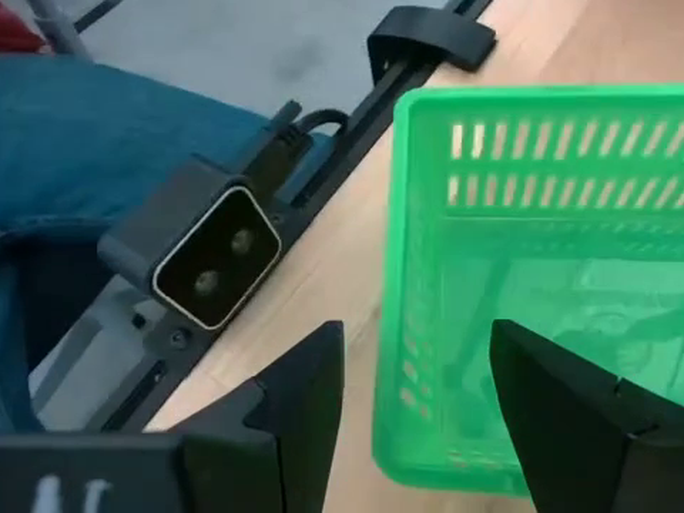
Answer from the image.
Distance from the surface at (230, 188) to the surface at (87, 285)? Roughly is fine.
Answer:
49 cm
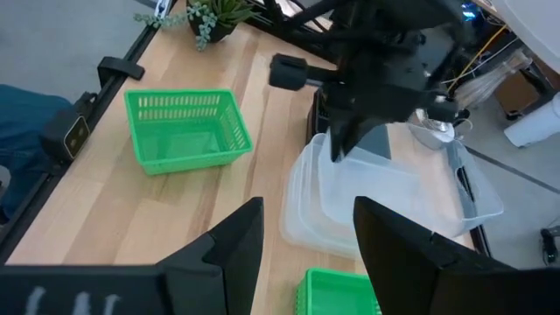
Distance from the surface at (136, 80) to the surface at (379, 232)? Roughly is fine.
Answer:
47 cm
